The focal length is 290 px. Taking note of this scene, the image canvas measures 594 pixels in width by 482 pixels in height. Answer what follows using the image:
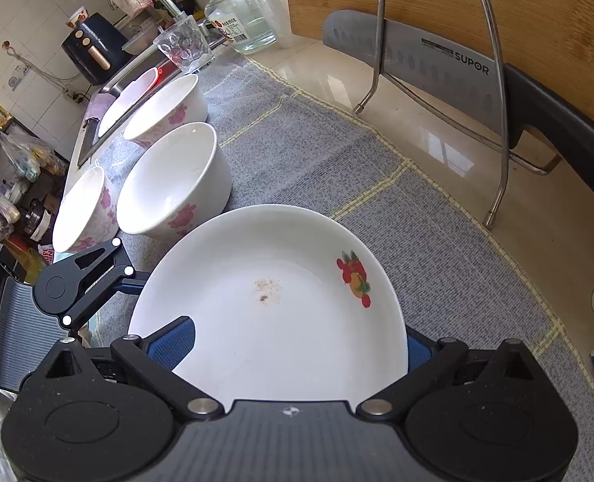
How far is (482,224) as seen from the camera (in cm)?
15.7

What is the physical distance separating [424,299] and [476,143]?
0.413ft

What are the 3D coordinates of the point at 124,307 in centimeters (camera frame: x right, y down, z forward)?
(-16.2, 6.2, 23.8)

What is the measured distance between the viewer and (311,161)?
23.1cm

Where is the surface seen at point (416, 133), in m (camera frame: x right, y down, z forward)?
(0.093, -0.084, 0.205)

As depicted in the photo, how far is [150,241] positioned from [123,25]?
1.449 metres

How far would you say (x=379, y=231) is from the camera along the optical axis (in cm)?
18.2

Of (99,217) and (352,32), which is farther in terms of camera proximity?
(99,217)

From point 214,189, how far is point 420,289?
15.5 cm

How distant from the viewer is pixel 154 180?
25.3 centimetres

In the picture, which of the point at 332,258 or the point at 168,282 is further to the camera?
the point at 168,282

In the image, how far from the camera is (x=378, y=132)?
0.219 metres

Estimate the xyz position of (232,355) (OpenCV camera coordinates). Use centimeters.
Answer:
(-3.8, 6.7, 16.2)

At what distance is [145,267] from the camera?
25.0 cm

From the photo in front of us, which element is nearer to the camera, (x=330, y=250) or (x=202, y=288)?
(x=330, y=250)

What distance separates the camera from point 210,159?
19.3 centimetres

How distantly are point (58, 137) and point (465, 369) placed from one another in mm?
2386

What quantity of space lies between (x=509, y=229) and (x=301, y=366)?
5.87 inches

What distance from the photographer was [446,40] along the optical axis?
0.120 m

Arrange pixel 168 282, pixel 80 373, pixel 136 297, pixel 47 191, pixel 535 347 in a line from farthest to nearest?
pixel 47 191, pixel 136 297, pixel 168 282, pixel 535 347, pixel 80 373

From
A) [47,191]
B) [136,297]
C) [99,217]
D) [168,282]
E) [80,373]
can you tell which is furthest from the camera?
[47,191]

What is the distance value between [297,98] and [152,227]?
193 mm

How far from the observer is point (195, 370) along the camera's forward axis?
162 mm
